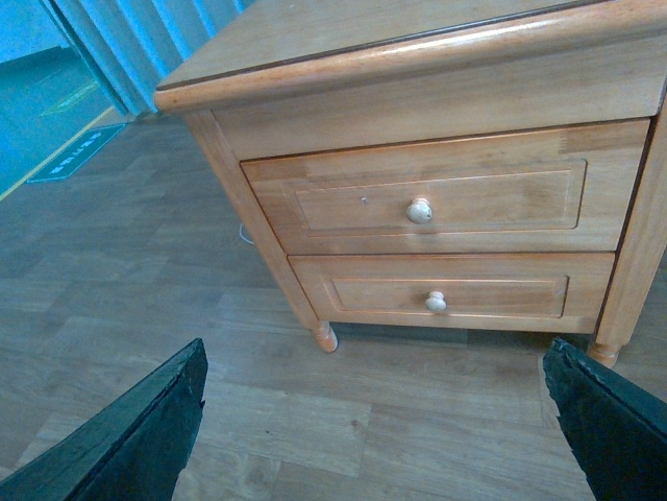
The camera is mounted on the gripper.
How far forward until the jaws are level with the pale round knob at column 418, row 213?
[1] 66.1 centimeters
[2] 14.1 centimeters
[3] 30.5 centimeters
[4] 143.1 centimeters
[3]
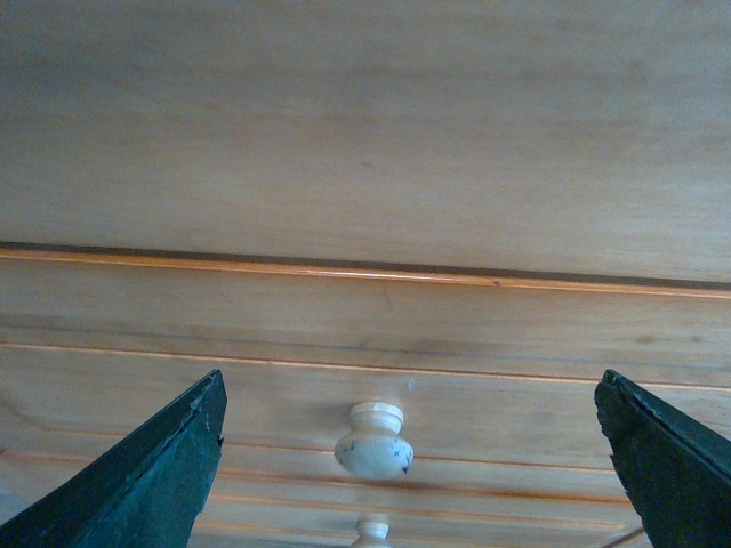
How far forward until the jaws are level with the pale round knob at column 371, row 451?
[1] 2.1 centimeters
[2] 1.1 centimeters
[1]
